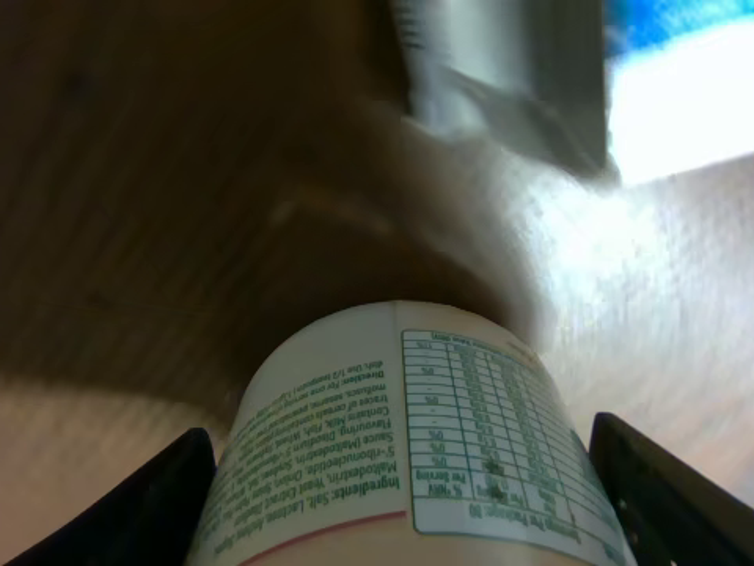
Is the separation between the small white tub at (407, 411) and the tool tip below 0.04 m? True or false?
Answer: True
